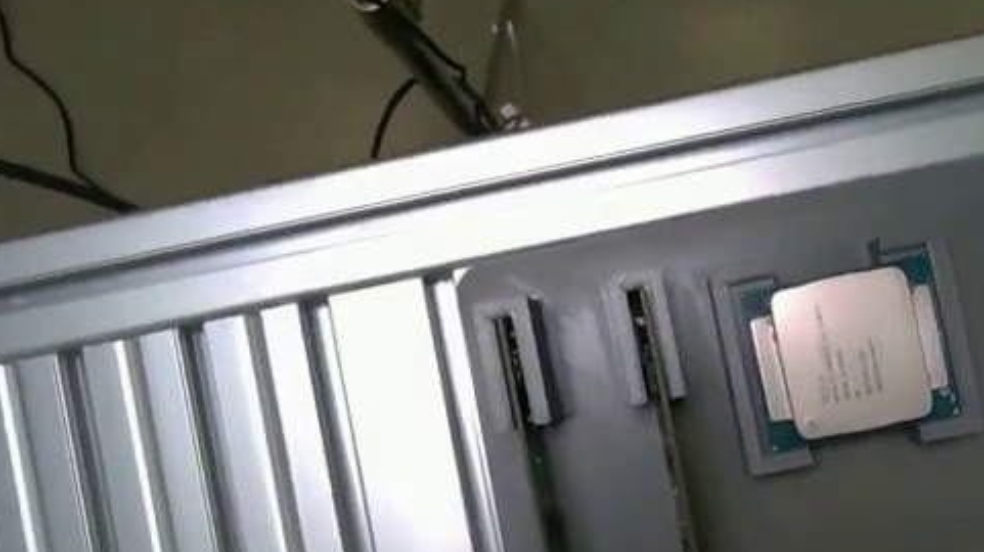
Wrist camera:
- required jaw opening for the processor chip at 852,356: 3.9cm
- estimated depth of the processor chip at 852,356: 21.7cm
